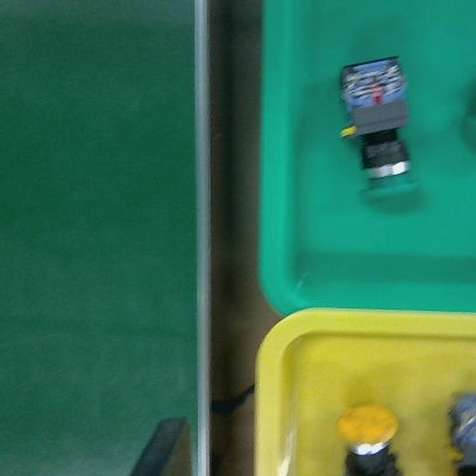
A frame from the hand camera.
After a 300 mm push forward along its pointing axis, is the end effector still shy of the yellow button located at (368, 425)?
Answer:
no
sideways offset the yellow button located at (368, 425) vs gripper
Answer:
0.023 m to the right
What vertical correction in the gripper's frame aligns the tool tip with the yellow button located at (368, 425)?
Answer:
0.082 m down
